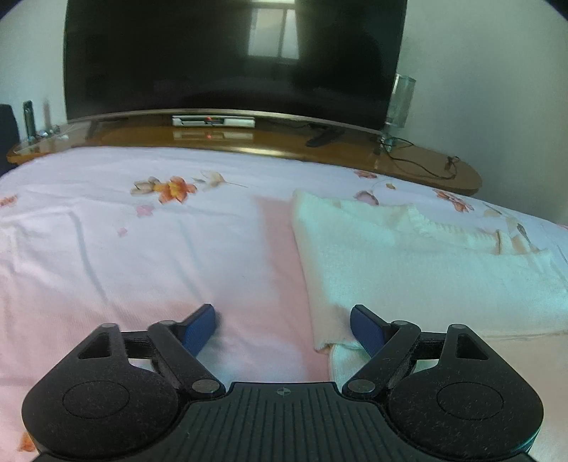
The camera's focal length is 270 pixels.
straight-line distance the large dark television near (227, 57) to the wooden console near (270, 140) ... 29.9 cm
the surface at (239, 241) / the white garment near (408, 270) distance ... 14.0 cm
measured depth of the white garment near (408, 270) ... 20.3 cm
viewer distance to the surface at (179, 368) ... 6.9 cm
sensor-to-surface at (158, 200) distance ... 23.9 cm
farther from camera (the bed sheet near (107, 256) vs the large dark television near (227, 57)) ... the large dark television
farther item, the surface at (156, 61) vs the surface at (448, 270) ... the surface at (156, 61)
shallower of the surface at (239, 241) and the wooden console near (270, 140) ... the surface at (239, 241)
